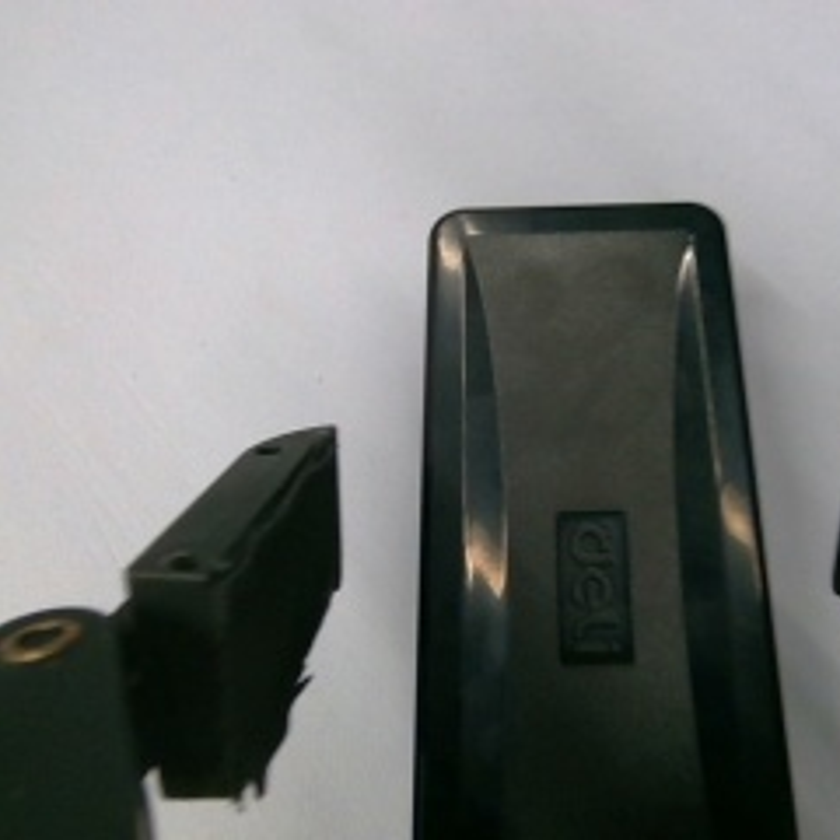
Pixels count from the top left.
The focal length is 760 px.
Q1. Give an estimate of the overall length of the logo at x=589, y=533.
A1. I'd guess 2.1 centimeters.

